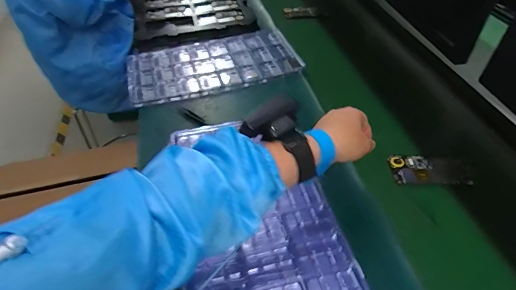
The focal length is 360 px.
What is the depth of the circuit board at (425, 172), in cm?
60.0
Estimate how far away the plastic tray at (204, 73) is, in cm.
83.9
